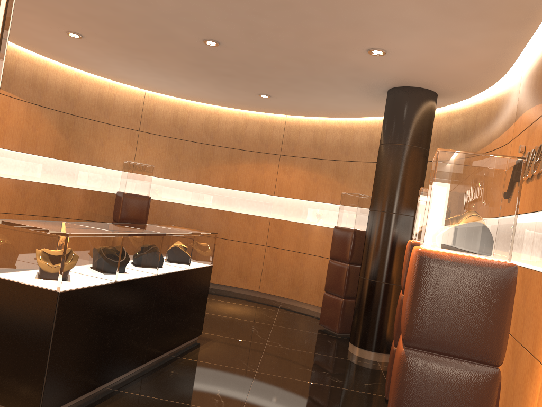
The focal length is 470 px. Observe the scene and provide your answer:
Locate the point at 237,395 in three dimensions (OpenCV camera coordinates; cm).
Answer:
(-28, 160, 393)

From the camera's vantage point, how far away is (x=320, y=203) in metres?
8.10

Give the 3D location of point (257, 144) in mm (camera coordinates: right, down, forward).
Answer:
(-247, -1081, 8601)

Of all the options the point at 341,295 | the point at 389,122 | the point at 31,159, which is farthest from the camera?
the point at 31,159

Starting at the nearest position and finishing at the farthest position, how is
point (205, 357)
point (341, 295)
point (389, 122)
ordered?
point (205, 357) → point (389, 122) → point (341, 295)

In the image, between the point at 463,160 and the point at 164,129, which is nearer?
the point at 463,160

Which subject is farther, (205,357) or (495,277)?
(205,357)

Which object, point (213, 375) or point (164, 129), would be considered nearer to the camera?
point (213, 375)

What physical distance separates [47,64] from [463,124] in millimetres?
6065

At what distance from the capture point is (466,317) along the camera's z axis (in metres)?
2.20

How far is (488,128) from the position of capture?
5.36 m

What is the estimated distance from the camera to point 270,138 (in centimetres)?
856

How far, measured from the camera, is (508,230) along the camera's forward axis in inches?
87.3

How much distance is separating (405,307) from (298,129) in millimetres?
6370

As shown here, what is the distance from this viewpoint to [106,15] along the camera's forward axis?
16.1 feet

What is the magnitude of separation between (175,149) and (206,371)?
16.3 ft

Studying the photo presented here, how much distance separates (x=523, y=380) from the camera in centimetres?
301

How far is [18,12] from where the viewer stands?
206 inches

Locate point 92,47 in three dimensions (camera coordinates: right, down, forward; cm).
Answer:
(-233, -203, 614)

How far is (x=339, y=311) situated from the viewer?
6517 millimetres

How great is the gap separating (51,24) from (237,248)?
184 inches

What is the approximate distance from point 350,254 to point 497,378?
435 cm

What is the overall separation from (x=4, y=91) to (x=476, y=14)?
241 inches
